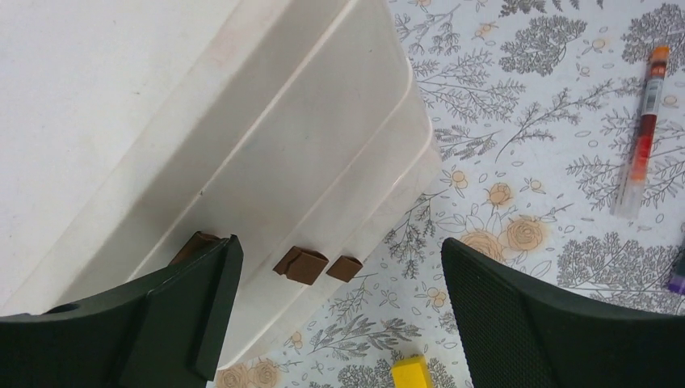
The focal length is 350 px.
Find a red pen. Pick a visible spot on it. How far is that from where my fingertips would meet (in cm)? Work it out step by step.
Where the fingertips would meet: pixel (339, 241), depth ≈ 14.9 cm
Red pen: pixel (628, 201), depth ≈ 26.3 cm
Ahead = object depth - fingertip depth = 26.3 - 14.9 = 11.4 cm
Right of the fingertips ≈ 22.0 cm
Down from the fingertips ≈ -1.6 cm
Total distance = sqrt(ahead^2 + right^2 + down^2) = sqrt(11.4^2 + 22.0^2 + (-1.6)^2) = 24.8 cm
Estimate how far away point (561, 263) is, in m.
0.28
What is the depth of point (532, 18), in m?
0.32
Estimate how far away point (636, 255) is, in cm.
26.0
